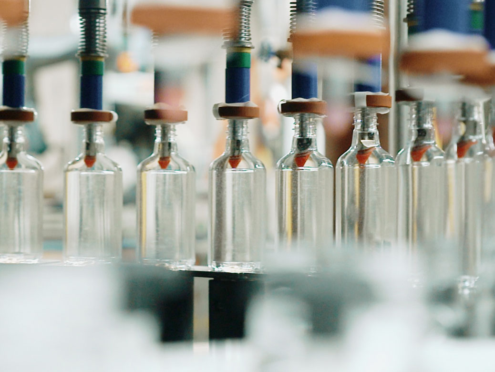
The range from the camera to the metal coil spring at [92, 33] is 113 cm.
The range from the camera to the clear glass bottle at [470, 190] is 104 cm.
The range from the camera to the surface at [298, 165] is 112 cm.
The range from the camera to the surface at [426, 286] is 102 cm.
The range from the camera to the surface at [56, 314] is 109 cm.
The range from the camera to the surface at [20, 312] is 109 cm.
